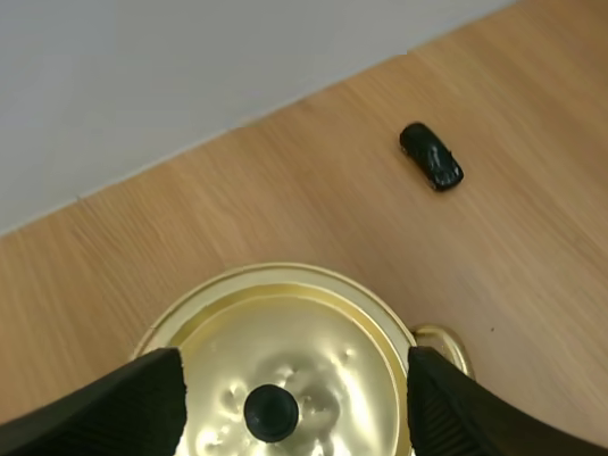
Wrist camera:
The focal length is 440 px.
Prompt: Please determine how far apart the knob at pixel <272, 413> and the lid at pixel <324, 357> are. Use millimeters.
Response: 48 mm

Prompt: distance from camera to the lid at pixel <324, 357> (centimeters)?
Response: 24.3 cm

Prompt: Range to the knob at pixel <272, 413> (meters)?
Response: 0.206 m

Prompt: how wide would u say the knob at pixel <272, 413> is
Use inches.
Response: 1.1 in

